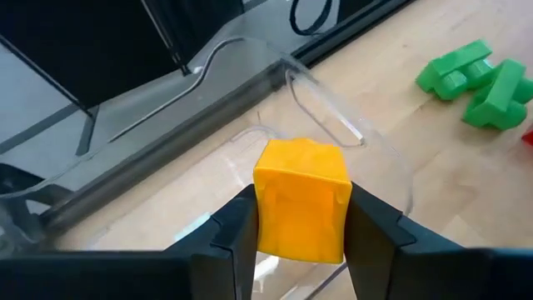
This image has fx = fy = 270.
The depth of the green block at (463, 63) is 26.5 centimeters.
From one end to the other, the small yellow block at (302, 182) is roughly 4.8 centimeters.
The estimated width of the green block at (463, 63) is 3.9 centimeters.
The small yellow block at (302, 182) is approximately 3.0 centimeters in width.
